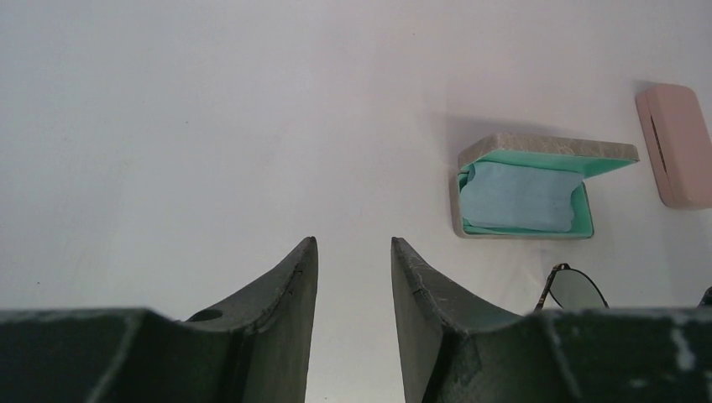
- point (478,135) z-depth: 39.5 cm.
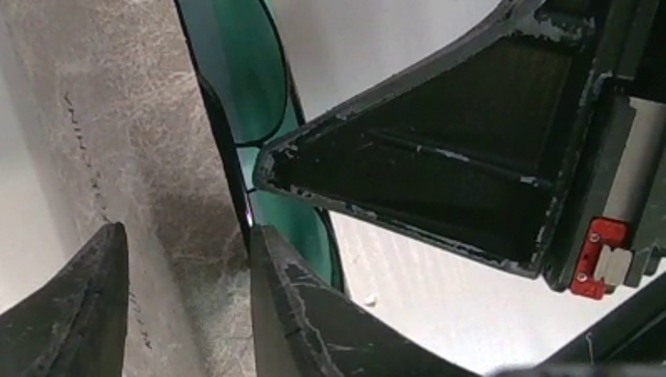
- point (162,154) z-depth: 13.7 cm.
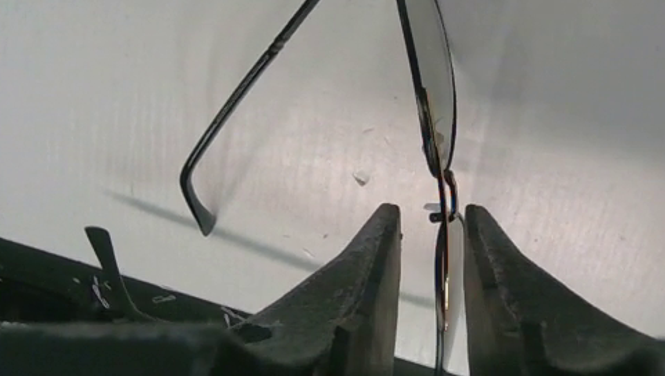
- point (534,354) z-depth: 5.9 cm.
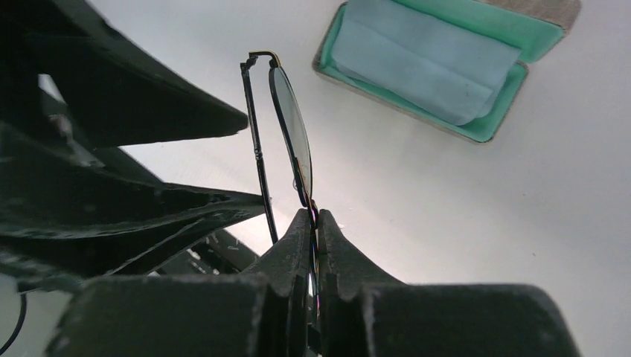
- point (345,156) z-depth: 28.8 cm.
